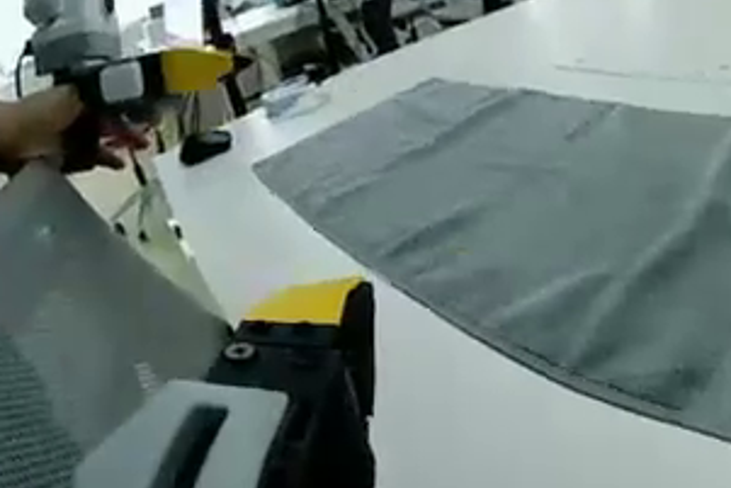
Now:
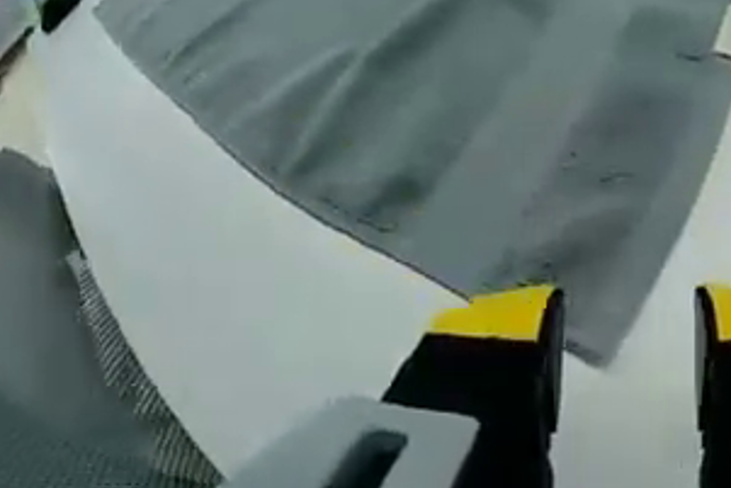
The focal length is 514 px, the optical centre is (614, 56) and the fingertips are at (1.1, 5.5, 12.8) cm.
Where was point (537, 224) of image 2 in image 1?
out of view
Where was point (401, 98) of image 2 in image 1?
[664, 312]
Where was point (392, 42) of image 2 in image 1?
[647, 270]
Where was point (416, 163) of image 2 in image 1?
[691, 359]
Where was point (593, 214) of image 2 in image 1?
out of view
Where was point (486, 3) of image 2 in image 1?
[718, 239]
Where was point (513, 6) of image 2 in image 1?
out of view
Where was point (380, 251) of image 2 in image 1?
[677, 424]
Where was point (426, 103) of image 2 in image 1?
[687, 316]
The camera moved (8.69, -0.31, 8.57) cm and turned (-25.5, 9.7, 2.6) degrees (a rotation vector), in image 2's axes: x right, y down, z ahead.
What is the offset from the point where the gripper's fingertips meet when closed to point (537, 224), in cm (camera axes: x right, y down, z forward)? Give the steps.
In image 1: out of view, so can't triangulate
Depth ≈ 18.2 cm
Right of the camera ≈ -2.8 cm
Down from the camera ≈ 6.2 cm
Offset = (right, down, depth) − fingertips = (-2.8, 6.2, 18.2) − (1.1, 5.5, 12.8) = (-3.9, 0.7, 5.4) cm
Would closing now pinch that exact spot? no
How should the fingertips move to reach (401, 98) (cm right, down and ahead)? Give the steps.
In image 1: (664, 312)
Lens distortion: too large to triangulate
Depth ≈ 23.3 cm
Right of the camera ≈ -10.3 cm
Down from the camera ≈ 2.0 cm
Offset = (right, down, depth) − fingertips = (-10.3, 2.0, 23.3) − (1.1, 5.5, 12.8) = (-11.4, -3.5, 10.5) cm
Would closing now pinch that exact spot? no
